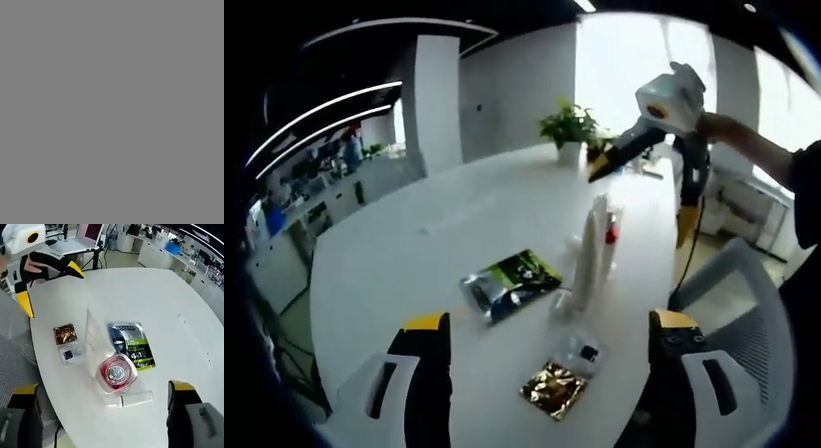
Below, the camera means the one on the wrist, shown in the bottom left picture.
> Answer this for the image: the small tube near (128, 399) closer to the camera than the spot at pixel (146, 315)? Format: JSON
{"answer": true}
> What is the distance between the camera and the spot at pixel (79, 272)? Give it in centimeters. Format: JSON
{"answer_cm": 18.0}
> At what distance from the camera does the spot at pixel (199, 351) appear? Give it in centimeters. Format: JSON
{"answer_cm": 37.2}
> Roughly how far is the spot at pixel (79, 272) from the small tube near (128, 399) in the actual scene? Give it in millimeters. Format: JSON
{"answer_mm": 287}
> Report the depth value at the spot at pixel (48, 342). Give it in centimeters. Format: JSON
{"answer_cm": 28.3}
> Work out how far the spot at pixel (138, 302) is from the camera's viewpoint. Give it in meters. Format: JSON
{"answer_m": 0.438}
